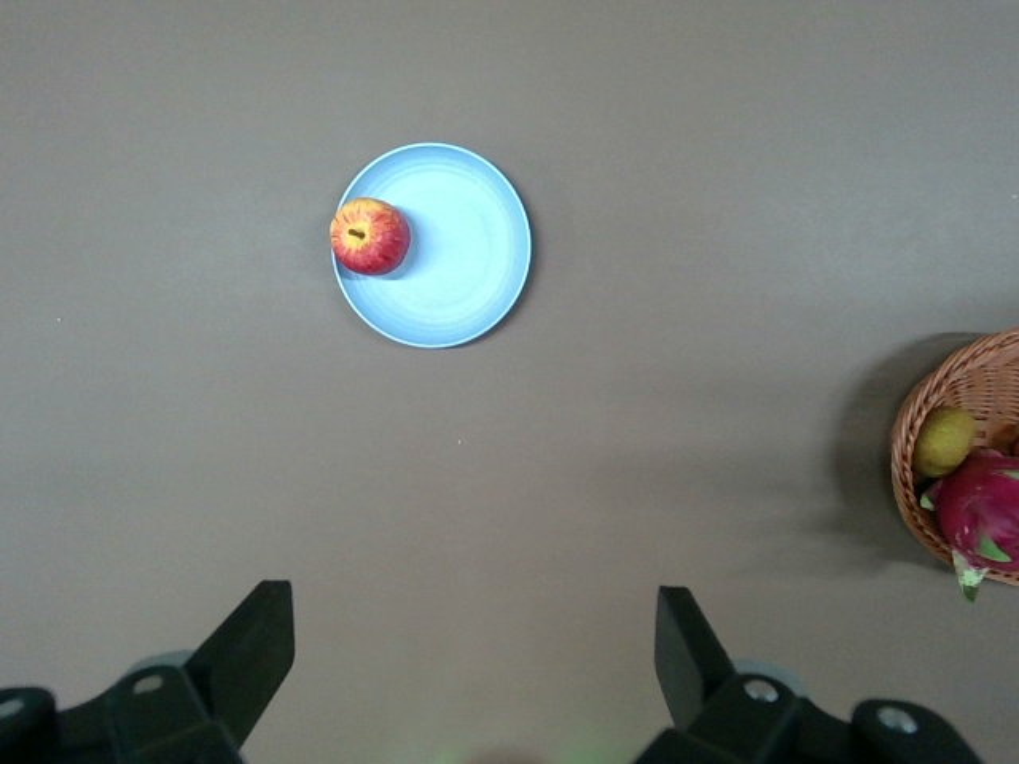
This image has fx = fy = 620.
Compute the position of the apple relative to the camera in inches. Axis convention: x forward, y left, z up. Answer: (22.6, 5.3, 5.8)
